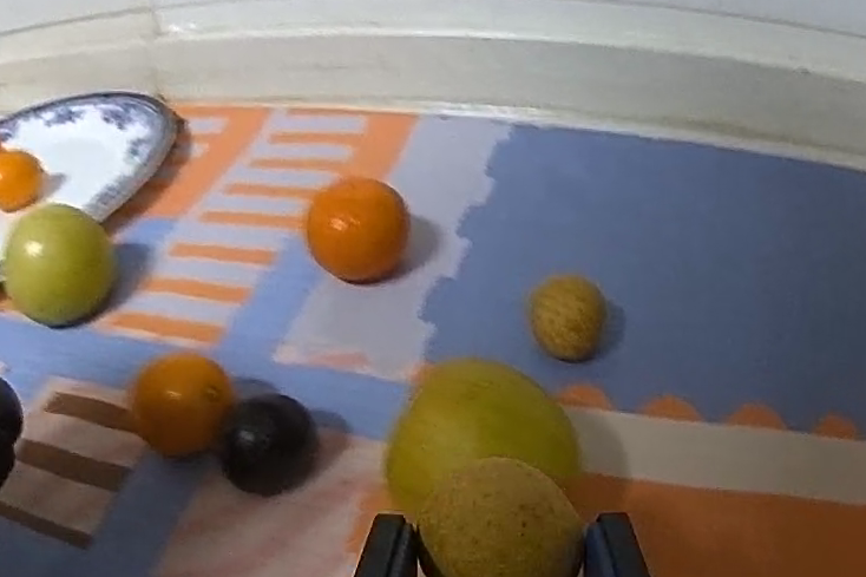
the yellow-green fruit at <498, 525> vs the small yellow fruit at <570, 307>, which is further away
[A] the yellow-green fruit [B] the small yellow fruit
B

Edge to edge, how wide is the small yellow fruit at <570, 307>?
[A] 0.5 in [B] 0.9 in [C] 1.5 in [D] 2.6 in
B

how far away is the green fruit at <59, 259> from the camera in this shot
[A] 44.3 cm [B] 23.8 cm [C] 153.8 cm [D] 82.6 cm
B

